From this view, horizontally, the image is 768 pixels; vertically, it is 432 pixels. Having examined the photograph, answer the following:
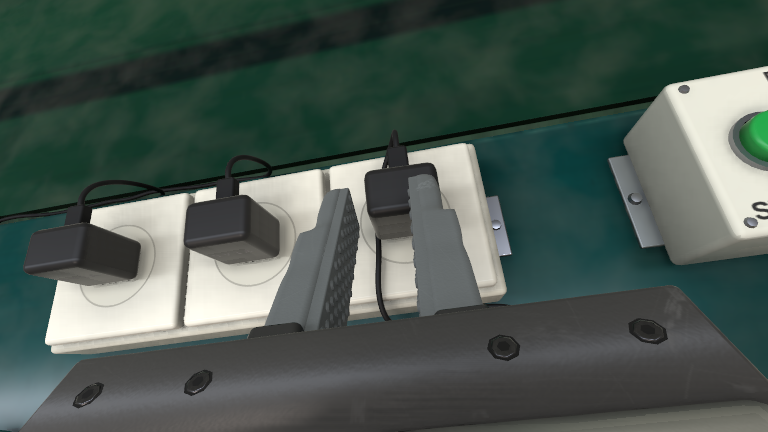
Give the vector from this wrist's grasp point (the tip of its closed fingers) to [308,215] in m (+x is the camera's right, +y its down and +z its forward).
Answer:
(-0.043, 0.005, 0.064)

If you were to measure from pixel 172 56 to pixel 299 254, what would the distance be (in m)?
0.336

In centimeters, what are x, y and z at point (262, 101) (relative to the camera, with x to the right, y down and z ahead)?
(-10.2, -9.6, 31.4)

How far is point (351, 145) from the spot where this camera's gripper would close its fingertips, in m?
0.142

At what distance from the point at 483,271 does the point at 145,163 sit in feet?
0.940

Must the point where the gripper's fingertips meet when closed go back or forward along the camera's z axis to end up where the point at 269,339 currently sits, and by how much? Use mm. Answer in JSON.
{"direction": "back", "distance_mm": 84}

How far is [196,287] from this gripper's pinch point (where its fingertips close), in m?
0.130

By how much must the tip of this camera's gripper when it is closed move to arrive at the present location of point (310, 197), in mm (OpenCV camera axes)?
(-43, -6, 68)

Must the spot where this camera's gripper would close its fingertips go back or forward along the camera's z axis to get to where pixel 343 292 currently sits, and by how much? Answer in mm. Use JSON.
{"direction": "back", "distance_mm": 38}

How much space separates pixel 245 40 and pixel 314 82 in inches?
3.56

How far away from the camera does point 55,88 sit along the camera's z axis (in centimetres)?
36.3

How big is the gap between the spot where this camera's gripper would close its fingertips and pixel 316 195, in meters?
0.078

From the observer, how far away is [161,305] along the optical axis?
212mm

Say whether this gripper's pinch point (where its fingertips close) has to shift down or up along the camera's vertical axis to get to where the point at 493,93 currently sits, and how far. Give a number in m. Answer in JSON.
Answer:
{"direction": "up", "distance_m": 0.086}

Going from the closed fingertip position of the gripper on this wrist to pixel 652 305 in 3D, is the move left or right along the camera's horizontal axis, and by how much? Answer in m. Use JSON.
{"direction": "right", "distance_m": 0.042}

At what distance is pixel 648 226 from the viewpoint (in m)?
0.218

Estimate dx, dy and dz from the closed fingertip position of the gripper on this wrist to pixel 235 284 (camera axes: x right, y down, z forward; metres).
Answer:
(-0.082, 0.043, 0.056)

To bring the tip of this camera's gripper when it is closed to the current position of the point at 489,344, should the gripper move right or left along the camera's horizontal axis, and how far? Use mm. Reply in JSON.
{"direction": "right", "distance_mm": 17}

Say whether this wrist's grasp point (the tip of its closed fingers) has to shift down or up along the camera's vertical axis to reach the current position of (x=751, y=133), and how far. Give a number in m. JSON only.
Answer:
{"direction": "up", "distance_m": 0.031}

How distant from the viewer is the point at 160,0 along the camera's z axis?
0.384 metres
